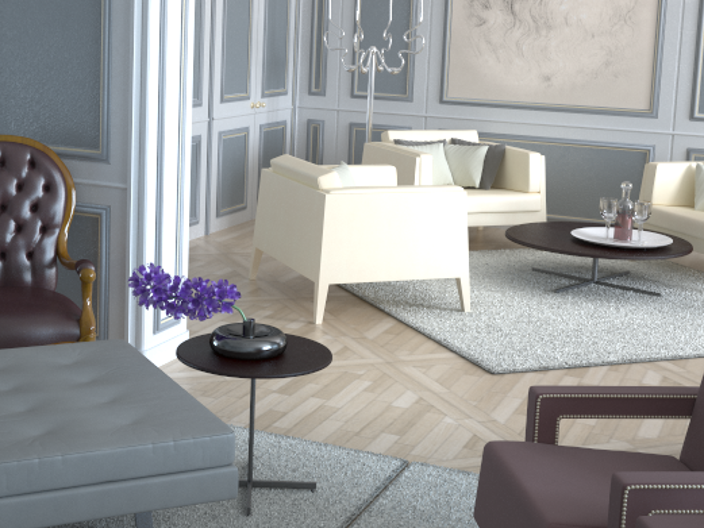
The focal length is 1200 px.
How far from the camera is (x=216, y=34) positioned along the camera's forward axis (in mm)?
6607

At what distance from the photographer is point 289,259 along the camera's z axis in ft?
17.3

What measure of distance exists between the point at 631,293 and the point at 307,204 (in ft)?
5.61

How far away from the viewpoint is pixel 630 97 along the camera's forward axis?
23.0 ft

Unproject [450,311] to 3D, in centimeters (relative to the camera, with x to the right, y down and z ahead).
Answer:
(43, 20, 529)

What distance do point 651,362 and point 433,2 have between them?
3.33 meters

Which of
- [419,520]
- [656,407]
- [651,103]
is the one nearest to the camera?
[656,407]

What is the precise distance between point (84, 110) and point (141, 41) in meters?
0.33

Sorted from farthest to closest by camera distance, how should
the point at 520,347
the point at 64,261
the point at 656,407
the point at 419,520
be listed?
the point at 520,347 → the point at 64,261 → the point at 419,520 → the point at 656,407

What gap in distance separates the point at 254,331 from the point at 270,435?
0.61 meters

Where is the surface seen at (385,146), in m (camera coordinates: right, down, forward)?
(0.19, -0.66, 6.70)

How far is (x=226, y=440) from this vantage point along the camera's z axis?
2651 mm

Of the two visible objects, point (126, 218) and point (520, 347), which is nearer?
point (126, 218)

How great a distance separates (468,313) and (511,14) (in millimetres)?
2602

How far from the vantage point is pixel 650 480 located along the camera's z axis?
2267 mm

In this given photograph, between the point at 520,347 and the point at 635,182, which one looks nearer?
the point at 520,347

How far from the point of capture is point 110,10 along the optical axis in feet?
13.1

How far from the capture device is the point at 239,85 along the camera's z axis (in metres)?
6.96

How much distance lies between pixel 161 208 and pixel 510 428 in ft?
4.59

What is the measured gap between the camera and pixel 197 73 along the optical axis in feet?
21.2

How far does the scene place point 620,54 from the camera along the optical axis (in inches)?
275

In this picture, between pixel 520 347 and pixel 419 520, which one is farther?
pixel 520 347

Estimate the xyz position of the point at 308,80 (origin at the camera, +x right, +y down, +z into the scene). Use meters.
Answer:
(-0.28, -1.19, 7.71)
